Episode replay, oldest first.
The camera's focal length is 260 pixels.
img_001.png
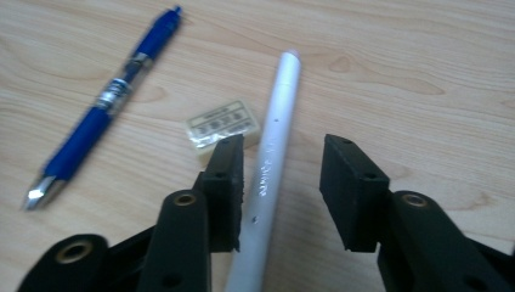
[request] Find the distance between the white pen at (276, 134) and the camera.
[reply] That's 12.4 centimeters.
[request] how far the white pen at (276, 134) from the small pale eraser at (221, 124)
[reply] I get 2.6 centimeters.
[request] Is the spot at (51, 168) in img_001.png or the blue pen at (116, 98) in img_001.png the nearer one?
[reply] the spot at (51, 168) in img_001.png
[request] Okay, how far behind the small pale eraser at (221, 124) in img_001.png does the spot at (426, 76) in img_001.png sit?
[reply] It's 2.8 centimeters farther away.
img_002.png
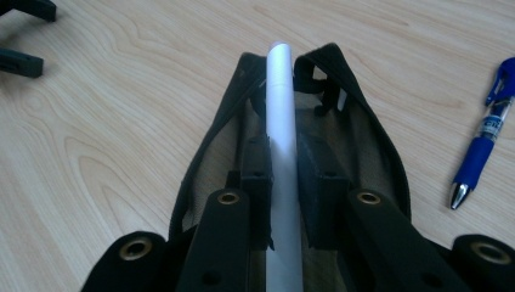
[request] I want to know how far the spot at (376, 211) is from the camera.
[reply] Roughly 6.6 centimeters.
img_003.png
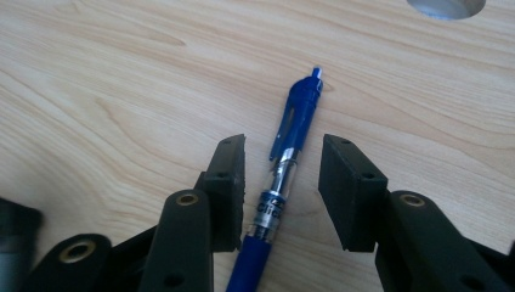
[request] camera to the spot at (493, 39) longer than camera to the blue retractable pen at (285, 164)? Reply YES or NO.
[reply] YES
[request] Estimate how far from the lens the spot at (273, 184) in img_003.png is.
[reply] I'd say 11.6 centimeters.
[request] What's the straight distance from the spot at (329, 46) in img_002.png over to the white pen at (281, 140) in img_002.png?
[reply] Approximately 8.4 centimeters.
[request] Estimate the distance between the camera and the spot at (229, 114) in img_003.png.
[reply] The camera is 14.4 centimeters from the spot at (229, 114) in img_003.png.
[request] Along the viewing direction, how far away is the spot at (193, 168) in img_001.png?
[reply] The spot at (193, 168) in img_001.png sits about 12.7 centimeters away.
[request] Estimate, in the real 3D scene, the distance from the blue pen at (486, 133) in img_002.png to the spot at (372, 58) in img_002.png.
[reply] Looks like 10.1 centimeters.
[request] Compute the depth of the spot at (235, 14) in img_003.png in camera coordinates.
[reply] The spot at (235, 14) in img_003.png sits about 17.9 centimeters away.
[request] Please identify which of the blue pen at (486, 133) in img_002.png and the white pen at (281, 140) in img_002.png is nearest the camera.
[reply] Pretty sure it's the white pen.
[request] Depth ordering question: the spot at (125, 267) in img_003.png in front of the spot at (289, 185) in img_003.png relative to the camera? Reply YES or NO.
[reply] YES
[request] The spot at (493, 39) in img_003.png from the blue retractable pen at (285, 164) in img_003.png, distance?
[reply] They're about 14.8 centimeters apart.
